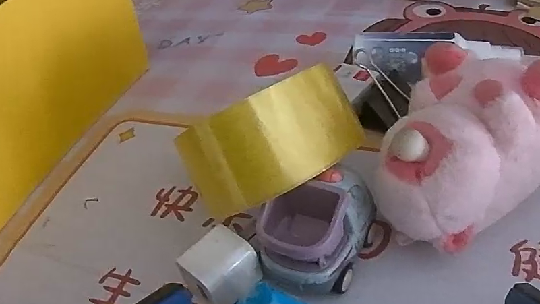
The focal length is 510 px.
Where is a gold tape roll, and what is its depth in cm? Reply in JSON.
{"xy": [270, 143], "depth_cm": 20.4}
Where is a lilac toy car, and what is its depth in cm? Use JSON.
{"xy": [313, 242], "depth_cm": 21.5}
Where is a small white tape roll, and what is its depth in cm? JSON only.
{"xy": [220, 271], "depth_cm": 20.6}
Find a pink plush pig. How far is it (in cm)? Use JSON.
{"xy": [479, 145], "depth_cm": 20.1}
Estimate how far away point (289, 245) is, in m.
0.200
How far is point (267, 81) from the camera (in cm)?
36.0
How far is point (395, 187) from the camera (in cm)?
21.0
